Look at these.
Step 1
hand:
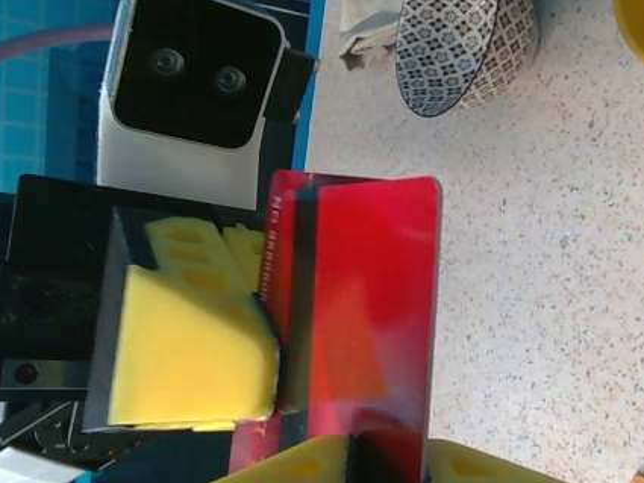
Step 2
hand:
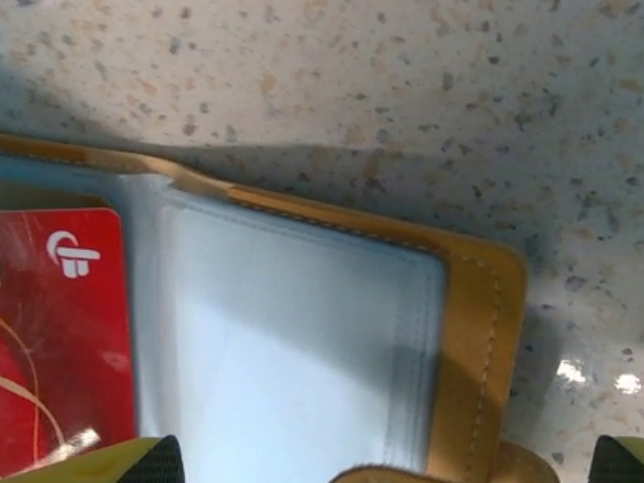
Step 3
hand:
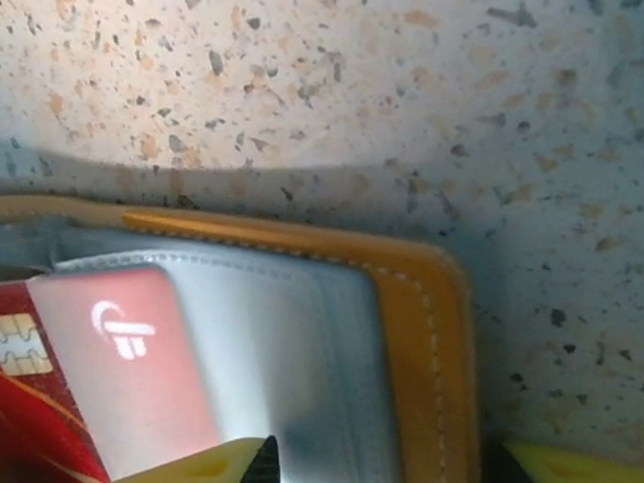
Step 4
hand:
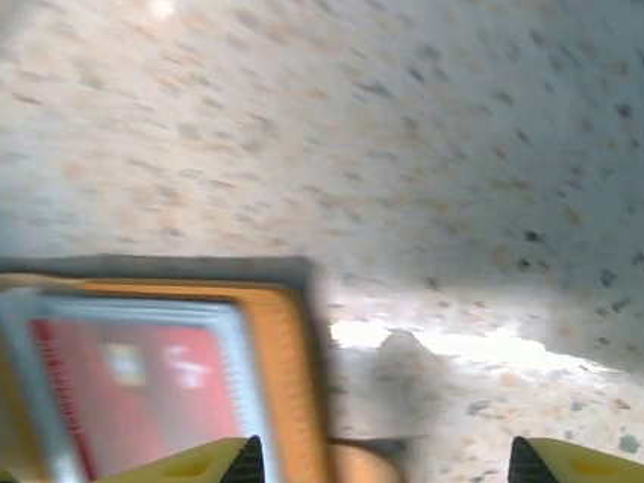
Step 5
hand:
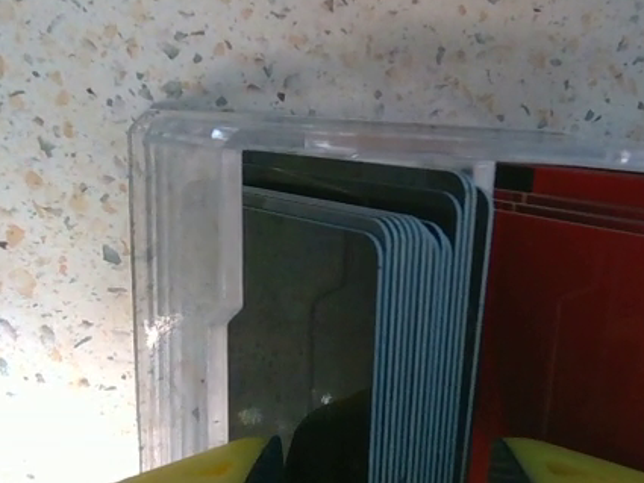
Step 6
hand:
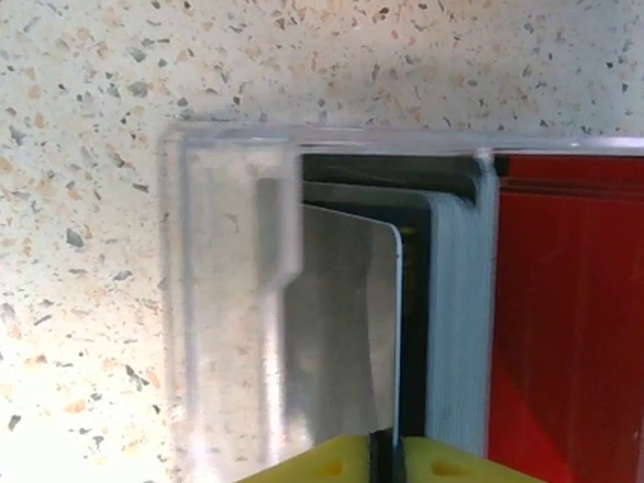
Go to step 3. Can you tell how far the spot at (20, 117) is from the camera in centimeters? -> 11.1 cm
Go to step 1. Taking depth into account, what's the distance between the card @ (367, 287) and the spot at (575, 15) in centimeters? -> 33.3 cm
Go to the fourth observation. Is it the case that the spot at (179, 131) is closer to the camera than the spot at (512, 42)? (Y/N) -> N
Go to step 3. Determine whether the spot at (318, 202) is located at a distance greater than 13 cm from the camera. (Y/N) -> N
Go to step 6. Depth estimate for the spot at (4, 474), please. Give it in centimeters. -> 13.6 cm
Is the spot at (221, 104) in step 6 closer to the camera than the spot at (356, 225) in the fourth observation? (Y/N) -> N
